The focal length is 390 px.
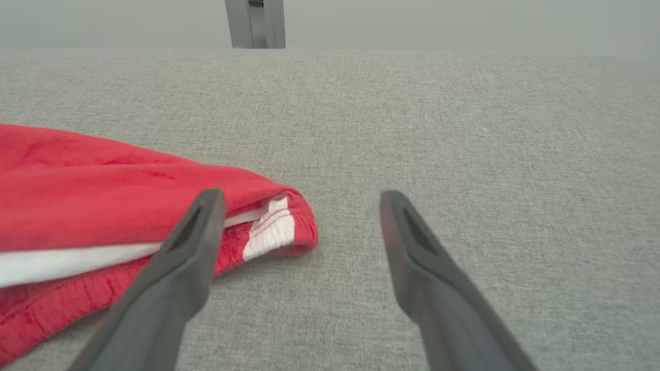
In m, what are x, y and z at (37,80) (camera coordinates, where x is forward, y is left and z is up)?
(0.304, 0.249, 0.089)

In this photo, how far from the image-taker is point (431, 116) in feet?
0.879

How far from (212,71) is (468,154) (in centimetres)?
21.2

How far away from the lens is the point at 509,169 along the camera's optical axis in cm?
23.2

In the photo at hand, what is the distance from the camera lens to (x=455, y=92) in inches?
11.70

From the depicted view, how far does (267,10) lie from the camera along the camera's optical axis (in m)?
0.619

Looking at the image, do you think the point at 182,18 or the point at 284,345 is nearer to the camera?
the point at 284,345

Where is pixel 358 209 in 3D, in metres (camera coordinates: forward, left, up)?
(0.203, -0.014, -0.012)

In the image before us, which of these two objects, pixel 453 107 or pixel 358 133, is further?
pixel 453 107

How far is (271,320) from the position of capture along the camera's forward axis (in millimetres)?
159

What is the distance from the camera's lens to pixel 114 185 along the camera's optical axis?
0.161 m

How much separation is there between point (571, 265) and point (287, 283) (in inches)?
4.98

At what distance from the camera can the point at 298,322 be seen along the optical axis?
0.159 metres

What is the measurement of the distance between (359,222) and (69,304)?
0.425ft

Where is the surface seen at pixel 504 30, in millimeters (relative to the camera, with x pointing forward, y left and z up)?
(638, -274, 245)

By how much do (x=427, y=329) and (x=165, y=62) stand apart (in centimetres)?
33.7

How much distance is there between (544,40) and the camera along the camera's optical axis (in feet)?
2.129

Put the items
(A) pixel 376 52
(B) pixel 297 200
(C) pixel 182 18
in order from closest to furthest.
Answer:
(B) pixel 297 200
(A) pixel 376 52
(C) pixel 182 18

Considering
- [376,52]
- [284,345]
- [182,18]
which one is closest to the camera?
[284,345]

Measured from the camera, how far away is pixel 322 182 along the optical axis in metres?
0.216

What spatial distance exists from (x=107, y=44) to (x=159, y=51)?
0.393 m

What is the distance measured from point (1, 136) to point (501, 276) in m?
0.253
